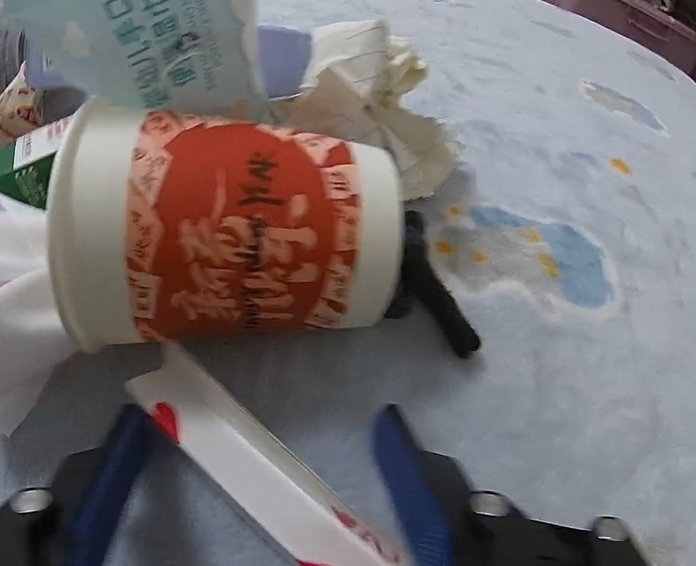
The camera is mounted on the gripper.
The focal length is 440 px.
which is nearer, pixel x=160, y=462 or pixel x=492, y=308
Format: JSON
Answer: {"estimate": "pixel x=160, y=462"}
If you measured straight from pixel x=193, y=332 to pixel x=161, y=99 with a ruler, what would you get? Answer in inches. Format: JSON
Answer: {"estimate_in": 2.7}
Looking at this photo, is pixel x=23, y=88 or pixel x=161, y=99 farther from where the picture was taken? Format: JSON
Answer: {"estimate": "pixel x=23, y=88"}
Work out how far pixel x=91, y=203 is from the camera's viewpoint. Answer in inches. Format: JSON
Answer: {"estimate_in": 3.2}
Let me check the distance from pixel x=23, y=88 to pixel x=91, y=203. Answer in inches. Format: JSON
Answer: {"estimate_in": 6.4}
